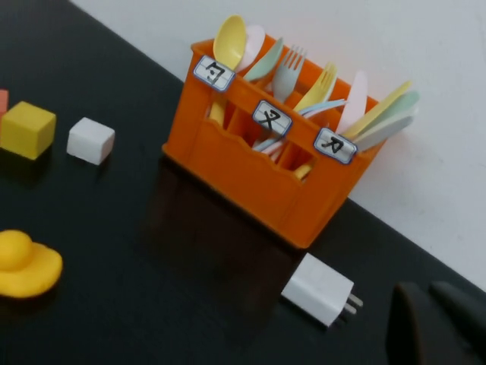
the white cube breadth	0.043 m.
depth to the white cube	0.453 m.
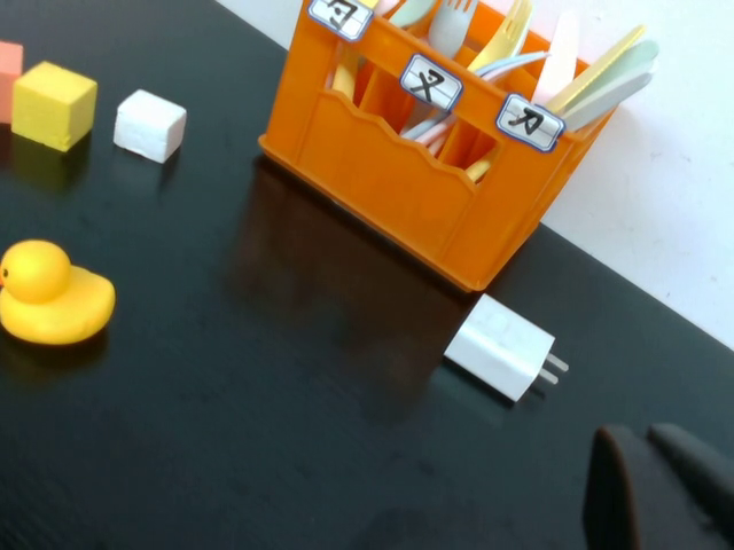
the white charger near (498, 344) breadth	0.047 m.
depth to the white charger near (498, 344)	0.403 m.
